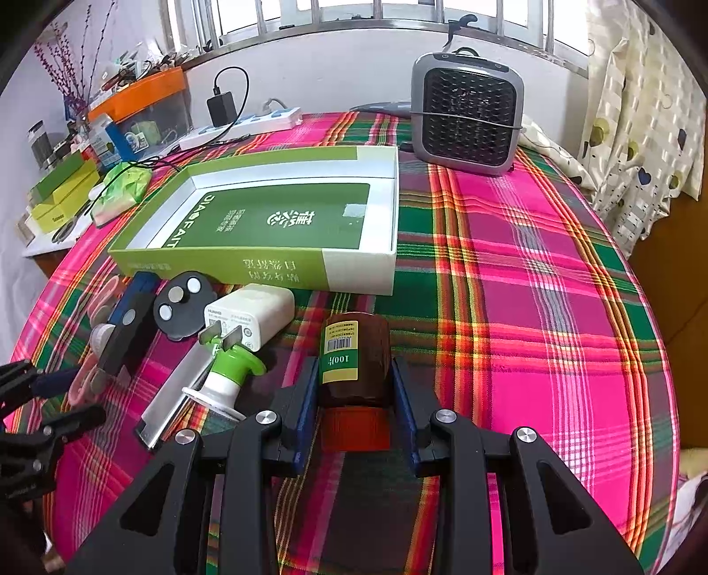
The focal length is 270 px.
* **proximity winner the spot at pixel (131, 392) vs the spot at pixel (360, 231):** The spot at pixel (131, 392).
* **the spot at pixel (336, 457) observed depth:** 107 mm.
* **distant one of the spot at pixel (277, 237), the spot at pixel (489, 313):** The spot at pixel (277, 237).
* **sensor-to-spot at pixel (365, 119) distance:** 404 mm.
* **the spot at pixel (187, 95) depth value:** 498 mm.
